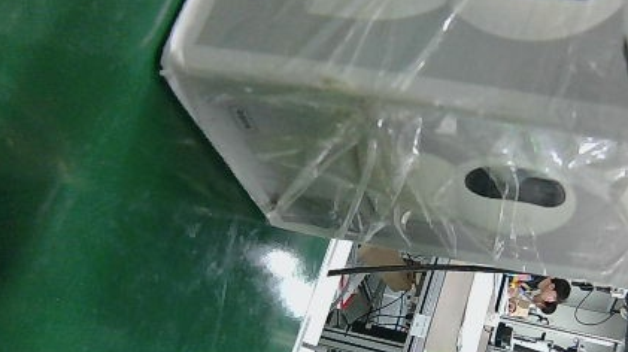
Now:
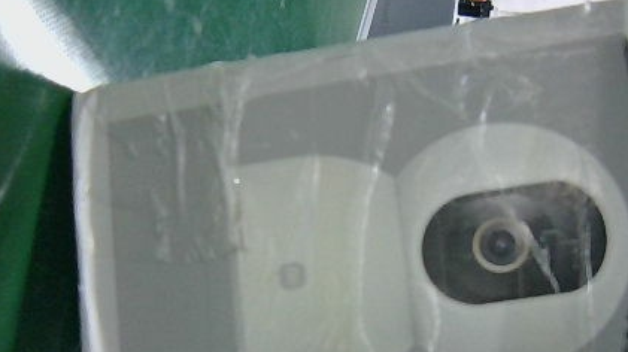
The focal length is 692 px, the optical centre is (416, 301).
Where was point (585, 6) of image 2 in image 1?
out of view
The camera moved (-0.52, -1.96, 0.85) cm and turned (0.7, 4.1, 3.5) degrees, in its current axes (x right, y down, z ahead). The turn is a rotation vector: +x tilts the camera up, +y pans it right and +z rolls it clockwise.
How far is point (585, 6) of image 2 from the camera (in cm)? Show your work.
In image 1: out of view, so can't triangulate
Depth ≈ 11.1 cm
